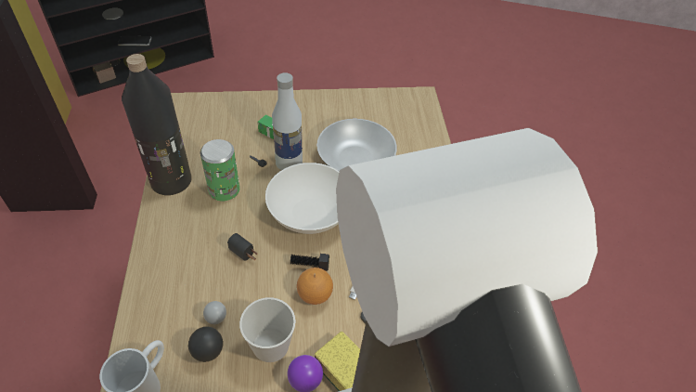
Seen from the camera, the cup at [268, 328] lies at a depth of 946mm.
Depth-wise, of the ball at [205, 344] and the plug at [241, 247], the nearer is the ball.
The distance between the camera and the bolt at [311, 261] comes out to 1021mm.
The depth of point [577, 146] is 2518mm.
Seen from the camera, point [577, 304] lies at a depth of 1988mm.
